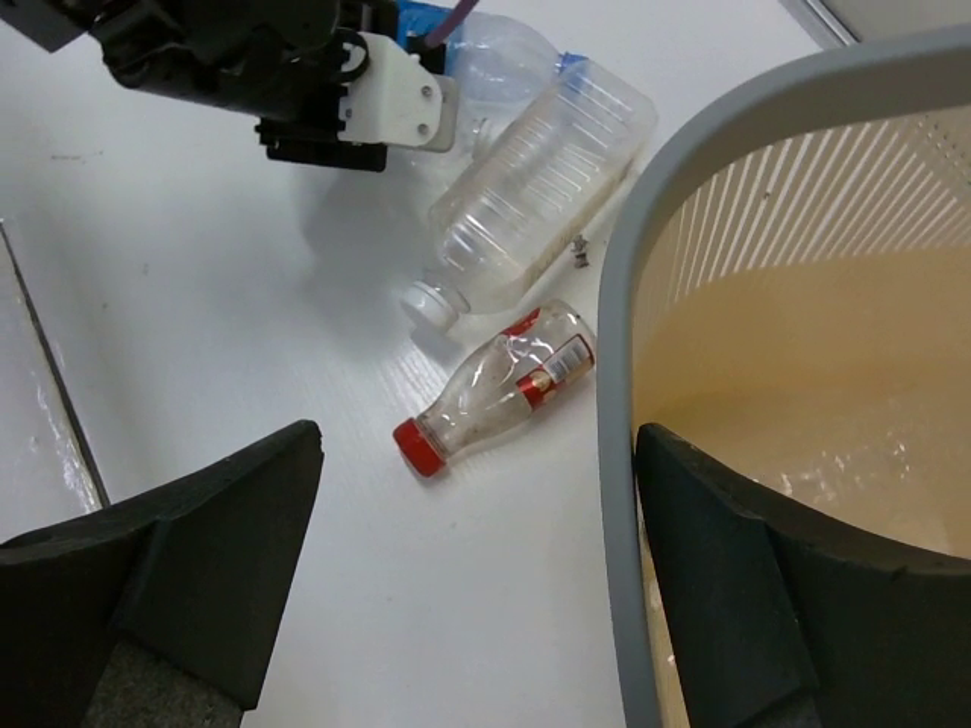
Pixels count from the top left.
The gripper's remaining advance to be level with the bin at (854, 188) is 90 millimetres.
The approach-axis offset between the TCP and the bottle at (540, 355) is 176 millimetres.
The horizontal offset in the image from the tool tip to the bottle at (540, 355) is 32 millimetres to the right.
